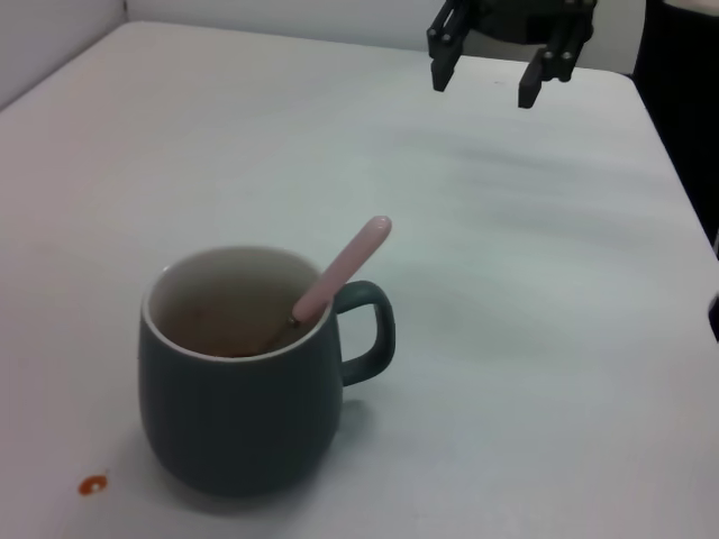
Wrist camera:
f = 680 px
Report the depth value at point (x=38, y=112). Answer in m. 0.606
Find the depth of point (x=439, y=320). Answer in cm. 41.0
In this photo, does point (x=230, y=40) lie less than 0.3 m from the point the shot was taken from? No.
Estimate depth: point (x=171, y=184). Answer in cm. 52.1
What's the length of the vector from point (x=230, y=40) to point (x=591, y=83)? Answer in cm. 40.2
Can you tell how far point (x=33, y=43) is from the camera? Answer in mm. 641
